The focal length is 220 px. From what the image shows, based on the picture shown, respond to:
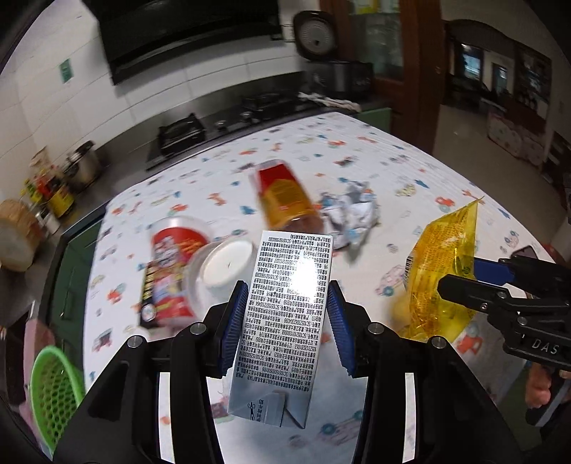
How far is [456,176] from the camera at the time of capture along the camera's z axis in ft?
1.17

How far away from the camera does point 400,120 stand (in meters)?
0.90

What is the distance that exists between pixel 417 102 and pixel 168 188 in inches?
41.92

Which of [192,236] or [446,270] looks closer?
[446,270]

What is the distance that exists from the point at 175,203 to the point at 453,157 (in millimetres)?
2696

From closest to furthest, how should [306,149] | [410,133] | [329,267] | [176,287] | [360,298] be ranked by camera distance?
[329,267]
[176,287]
[360,298]
[306,149]
[410,133]

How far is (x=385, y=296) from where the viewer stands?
225 mm

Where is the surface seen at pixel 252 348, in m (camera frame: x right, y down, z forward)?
(-0.018, 0.058, 0.097)

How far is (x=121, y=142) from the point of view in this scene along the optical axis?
2.770 feet

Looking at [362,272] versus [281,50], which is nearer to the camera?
[362,272]

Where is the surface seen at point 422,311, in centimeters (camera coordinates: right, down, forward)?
(9.6, 5.8, 12.9)

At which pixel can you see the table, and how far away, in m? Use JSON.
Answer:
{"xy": [392, 171], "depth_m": 0.385}

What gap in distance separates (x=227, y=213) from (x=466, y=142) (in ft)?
11.07

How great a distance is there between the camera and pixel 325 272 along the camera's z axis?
4.28 inches

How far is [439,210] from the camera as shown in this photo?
0.982ft

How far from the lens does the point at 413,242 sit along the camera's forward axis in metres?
0.27

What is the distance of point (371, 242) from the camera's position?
27.9 centimetres

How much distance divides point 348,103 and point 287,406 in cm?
94.4
